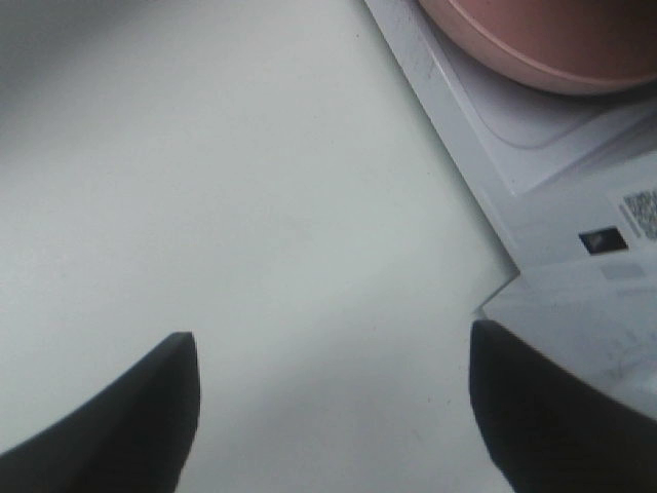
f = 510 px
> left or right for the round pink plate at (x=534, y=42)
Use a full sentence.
Measured against the claw, the round pink plate at (x=534, y=42) lies right.
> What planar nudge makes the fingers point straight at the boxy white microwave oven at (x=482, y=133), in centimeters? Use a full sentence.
Aiming the tool tip at the boxy white microwave oven at (x=482, y=133) without moving forward requires 8 centimetres right and 2 centimetres up.
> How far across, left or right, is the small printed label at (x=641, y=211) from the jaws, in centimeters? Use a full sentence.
The left-right offset of the small printed label at (x=641, y=211) with respect to the end effector is 11 centimetres right.
